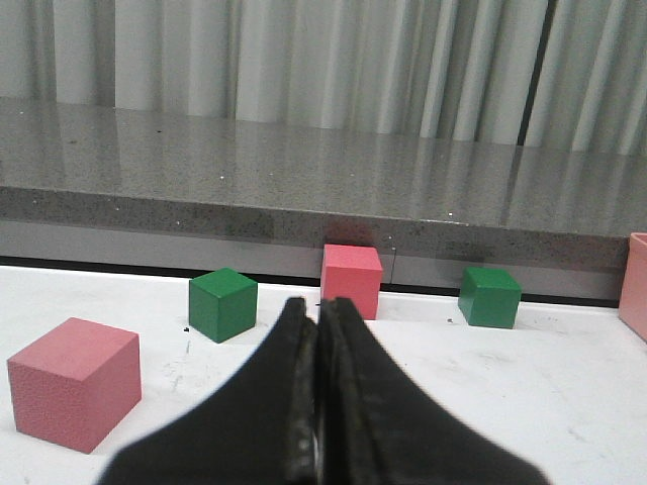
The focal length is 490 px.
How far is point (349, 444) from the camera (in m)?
0.07
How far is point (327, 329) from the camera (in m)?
0.11
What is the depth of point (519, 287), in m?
0.53
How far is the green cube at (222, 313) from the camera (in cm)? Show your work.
Physical size: about 7.4 cm
Endpoints: (222, 268), (222, 342)
Size in the image = 342 - 268 = 74 px
Depth = focal length * physical size / size in the image = 490 * 7.4 / 74 = 49.0 cm
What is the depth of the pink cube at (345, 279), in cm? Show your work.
Physical size: about 6.3 cm
Endpoints: (320, 277), (380, 284)
Size in the image = sqrt((380 - 320)^2 + (284 - 277)^2) = 60 px
Depth = focal length * physical size / size in the image = 490 * 6.3 / 60 = 51.5 cm
